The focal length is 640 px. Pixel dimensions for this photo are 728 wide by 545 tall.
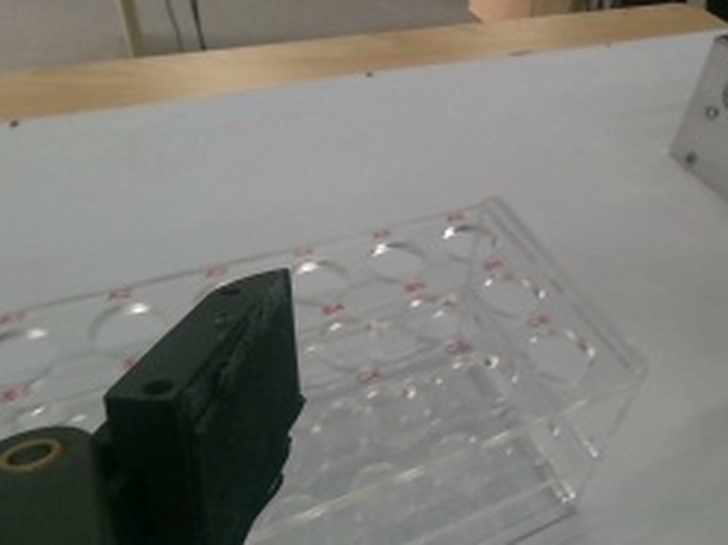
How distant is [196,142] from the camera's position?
0.354 m

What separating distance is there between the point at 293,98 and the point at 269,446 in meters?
0.333

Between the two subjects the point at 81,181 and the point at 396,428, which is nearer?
the point at 396,428

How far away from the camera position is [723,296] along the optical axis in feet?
0.913

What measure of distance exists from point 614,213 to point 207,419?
294mm

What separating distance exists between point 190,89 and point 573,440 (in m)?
0.346

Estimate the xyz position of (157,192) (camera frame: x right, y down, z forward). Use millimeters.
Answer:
(-96, -37, 322)

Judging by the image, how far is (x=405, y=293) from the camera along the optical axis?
176 millimetres

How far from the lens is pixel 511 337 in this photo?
0.166 m

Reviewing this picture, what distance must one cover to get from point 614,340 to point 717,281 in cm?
16.0

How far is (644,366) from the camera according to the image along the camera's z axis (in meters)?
0.156

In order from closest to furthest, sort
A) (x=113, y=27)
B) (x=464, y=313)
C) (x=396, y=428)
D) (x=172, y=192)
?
1. (x=396, y=428)
2. (x=464, y=313)
3. (x=172, y=192)
4. (x=113, y=27)

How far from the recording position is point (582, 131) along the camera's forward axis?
1.249 feet

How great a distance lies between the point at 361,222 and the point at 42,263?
13.4 centimetres

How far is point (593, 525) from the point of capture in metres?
0.198

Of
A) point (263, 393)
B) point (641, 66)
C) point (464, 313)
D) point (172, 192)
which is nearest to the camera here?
point (263, 393)

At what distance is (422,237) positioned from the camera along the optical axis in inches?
7.60

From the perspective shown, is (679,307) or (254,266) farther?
(679,307)

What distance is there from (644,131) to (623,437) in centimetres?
23.5

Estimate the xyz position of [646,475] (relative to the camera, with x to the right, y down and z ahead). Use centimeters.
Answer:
(9.9, 7.2, 21.0)

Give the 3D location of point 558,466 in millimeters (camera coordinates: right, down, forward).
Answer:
(66, 66, 209)

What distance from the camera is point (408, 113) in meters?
0.387

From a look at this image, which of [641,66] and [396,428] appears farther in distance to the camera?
[641,66]
